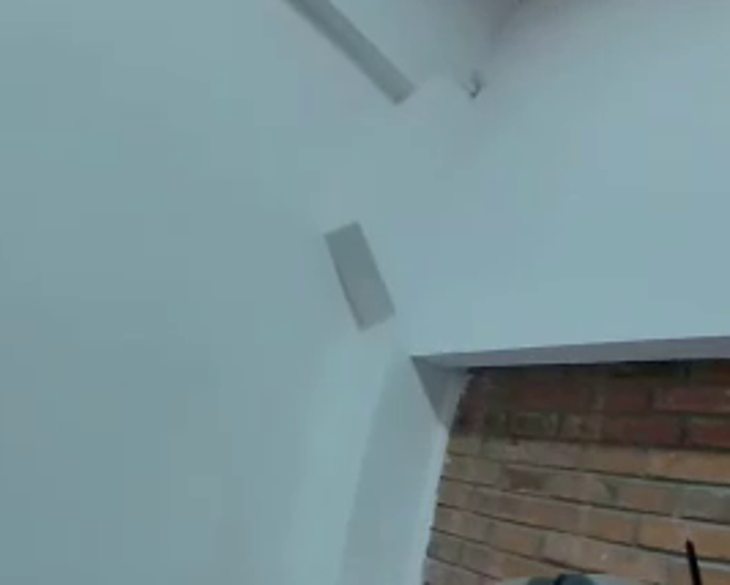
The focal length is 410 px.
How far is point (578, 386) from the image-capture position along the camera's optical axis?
0.700 meters

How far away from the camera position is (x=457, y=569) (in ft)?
2.385

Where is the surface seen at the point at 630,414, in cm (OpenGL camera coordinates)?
(44.0, -20.3, -58.3)

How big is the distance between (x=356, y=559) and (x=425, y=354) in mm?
444

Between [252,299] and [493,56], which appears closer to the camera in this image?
[252,299]

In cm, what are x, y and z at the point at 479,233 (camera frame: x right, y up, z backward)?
(24.7, 13.8, -92.6)

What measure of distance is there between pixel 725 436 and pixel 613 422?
205 millimetres

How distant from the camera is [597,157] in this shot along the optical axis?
2.477 feet

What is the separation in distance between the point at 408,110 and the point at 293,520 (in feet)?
3.501

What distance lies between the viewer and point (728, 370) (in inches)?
18.49

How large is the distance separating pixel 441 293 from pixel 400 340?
13.7 centimetres

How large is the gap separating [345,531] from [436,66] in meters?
1.269

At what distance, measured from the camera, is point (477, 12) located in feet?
4.685

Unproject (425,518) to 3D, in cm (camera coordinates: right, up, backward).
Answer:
(10.3, -49.8, -84.9)

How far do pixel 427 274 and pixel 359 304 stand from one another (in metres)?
0.173

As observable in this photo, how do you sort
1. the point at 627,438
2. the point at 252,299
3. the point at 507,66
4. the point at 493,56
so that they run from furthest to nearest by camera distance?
the point at 493,56 → the point at 507,66 → the point at 252,299 → the point at 627,438

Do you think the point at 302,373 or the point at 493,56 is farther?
the point at 493,56

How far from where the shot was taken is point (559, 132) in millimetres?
898

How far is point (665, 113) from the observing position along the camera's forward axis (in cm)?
66.9

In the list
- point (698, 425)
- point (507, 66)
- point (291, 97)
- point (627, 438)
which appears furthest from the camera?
point (507, 66)

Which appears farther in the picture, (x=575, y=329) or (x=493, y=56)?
(x=493, y=56)

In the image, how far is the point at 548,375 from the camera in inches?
30.38

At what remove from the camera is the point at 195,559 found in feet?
2.331
